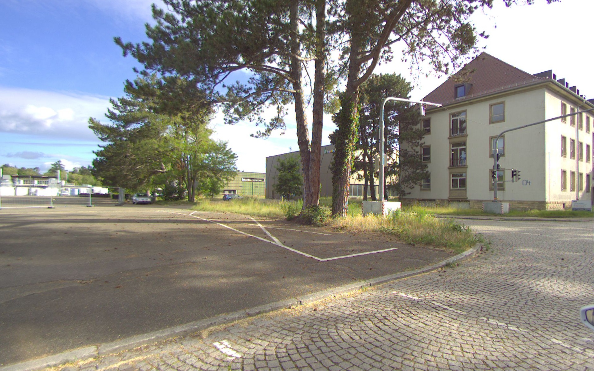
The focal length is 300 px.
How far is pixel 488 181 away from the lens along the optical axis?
33289 millimetres

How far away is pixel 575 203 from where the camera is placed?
89.7 feet

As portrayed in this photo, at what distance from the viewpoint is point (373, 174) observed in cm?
3498

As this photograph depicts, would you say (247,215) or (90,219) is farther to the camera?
(247,215)

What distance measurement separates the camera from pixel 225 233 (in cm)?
981

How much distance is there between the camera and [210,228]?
34.7ft

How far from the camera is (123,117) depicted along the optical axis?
4243cm

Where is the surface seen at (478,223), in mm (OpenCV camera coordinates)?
(8809, 1719, 14984)

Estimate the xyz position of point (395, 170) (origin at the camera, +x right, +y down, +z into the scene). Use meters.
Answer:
(11.00, -1.90, 34.88)

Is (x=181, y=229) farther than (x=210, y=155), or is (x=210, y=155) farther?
(x=210, y=155)

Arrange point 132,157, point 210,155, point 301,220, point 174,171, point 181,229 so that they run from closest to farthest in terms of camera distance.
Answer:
point 181,229, point 301,220, point 174,171, point 210,155, point 132,157

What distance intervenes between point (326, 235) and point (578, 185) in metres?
41.7

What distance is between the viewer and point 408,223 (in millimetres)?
11877

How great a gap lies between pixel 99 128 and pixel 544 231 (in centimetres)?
4637

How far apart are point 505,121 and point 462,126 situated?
25.0ft

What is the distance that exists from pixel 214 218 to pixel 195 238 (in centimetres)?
470

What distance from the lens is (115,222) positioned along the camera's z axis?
11241 millimetres

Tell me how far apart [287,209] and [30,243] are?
8976 mm

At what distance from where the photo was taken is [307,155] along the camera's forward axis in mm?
13830

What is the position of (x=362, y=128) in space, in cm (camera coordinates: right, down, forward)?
(766, -684, 3673)

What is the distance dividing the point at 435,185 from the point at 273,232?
33415 mm

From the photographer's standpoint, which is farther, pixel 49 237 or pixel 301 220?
pixel 301 220

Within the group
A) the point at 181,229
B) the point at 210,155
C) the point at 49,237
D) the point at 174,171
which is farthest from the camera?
the point at 210,155
